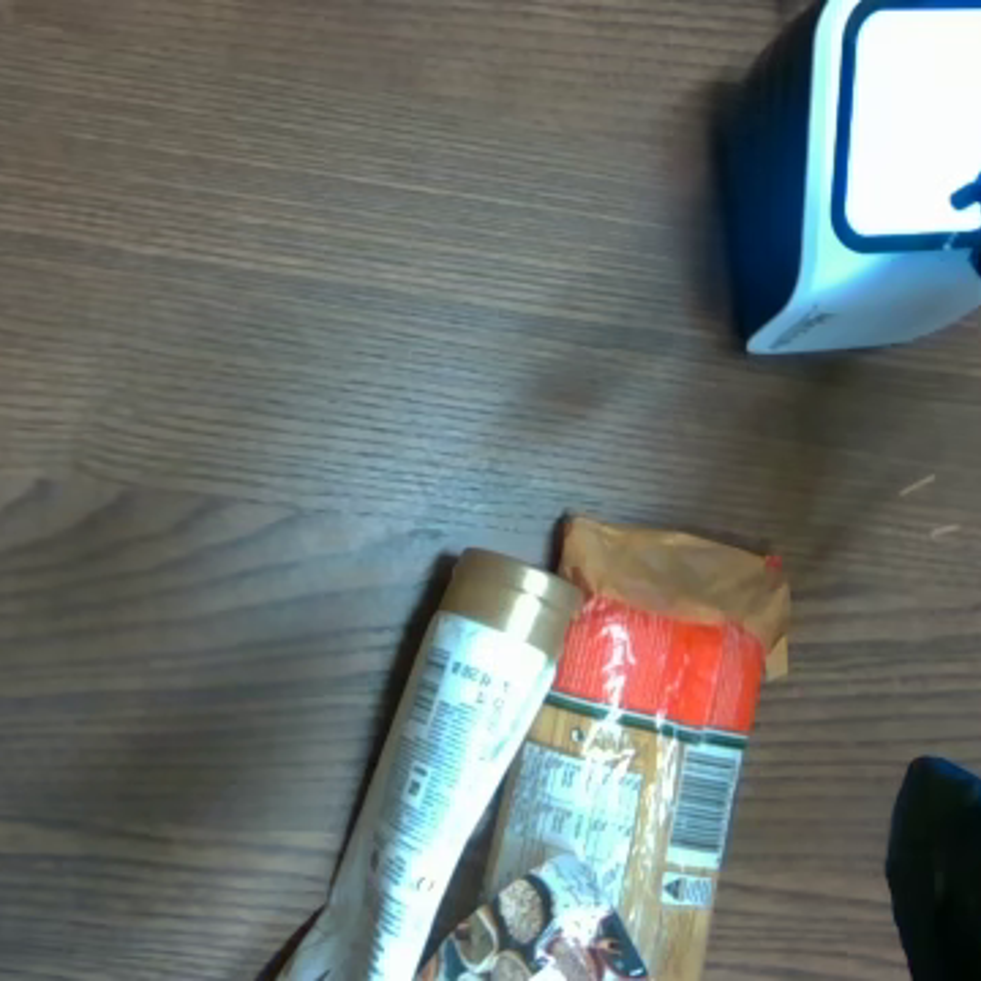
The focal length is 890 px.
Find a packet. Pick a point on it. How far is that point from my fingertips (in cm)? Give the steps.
Where the fingertips would meet: at (407, 807), depth: about 9.5 cm
Packet: at (619, 791), depth: about 31.6 cm
Ahead = object depth - fingertip depth = 31.6 - 9.5 = 22.1 cm
Right of the fingertips: about 7.4 cm
Down from the fingertips: about 7.3 cm
Total distance = sqrt(ahead^2 + right^2 + down^2) = sqrt(22.1^2 + 7.4^2 + 7.3^2) = 24.4 cm
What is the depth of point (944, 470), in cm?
38.5
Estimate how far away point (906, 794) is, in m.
0.087
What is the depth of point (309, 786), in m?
0.332
